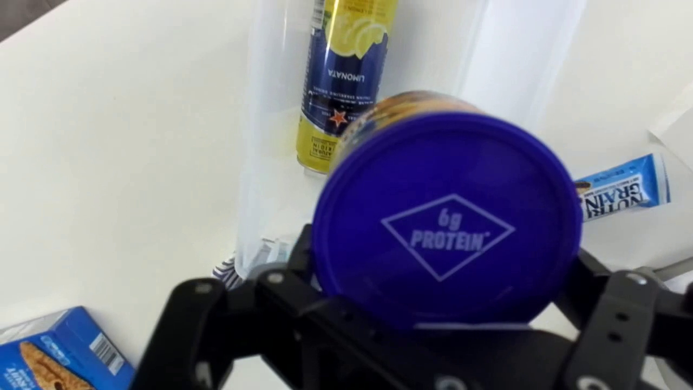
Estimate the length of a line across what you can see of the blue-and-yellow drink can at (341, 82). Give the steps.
True span ≈ 5.3 cm
Opposite edges: (306, 76), (377, 89)
Span in pixels = √((377 - 306)² + (89 - 76)²) = 72 px
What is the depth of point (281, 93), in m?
0.346
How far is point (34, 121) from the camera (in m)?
0.384
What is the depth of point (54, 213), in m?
0.431
